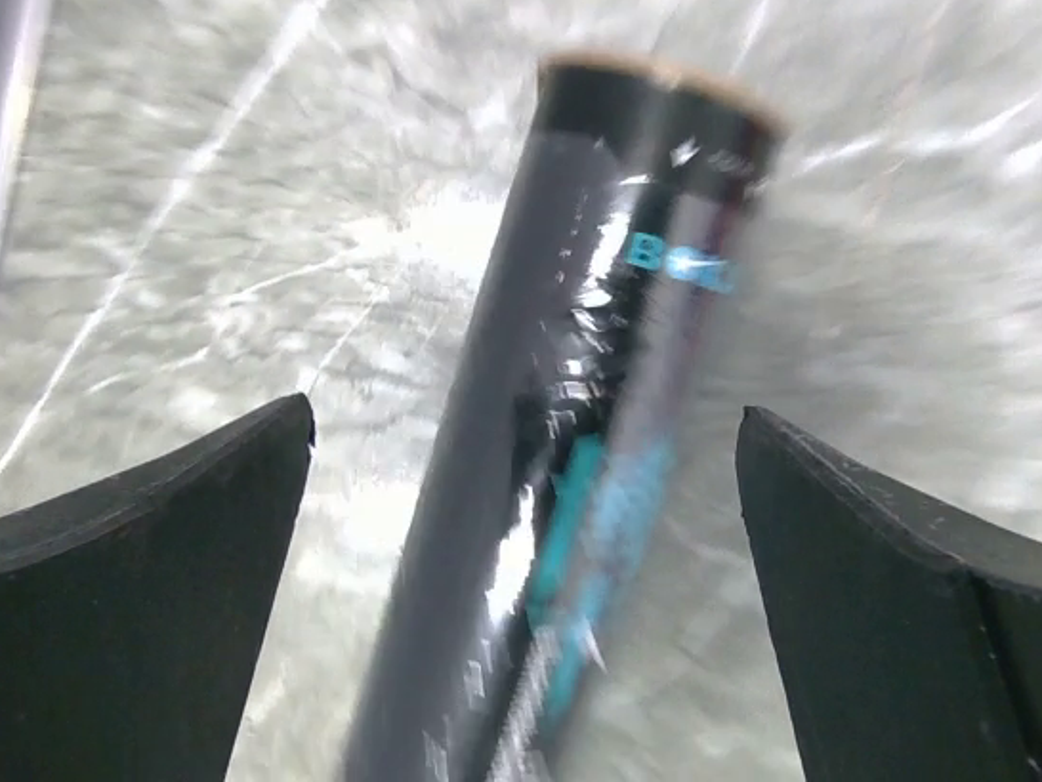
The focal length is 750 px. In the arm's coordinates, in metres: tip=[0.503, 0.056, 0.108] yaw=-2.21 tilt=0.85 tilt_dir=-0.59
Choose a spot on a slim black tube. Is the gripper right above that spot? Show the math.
Slim black tube: pixel (646, 161)
Spot straight below the gripper: (538, 396)
Offset right in the picture ≈ 0.026 m
Offset up in the picture ≈ 0.057 m
Picture right, in the arm's axes = (cos(yaw), sin(yaw)) = (cos(-2.21), sin(-2.21)) = (-0.597, -0.803)
Picture up, in the arm's axes = (-sin(yaw), cos(yaw)) = (0.803, -0.597)
Move = offset right * picture right + offset up * picture up = 0.026 * (-0.597, -0.803) + 0.057 * (0.803, -0.597) = (0.030, -0.055) m
Goal = tip + move = (0.503, 0.056) + (0.030, -0.055) = (0.533, 0.001) m
Distance to move = sqrt(0.030^2 + (-0.055)^2) = 0.063 m
Lined up (within 0.02 m)? 0.063 >= 0.02, so no
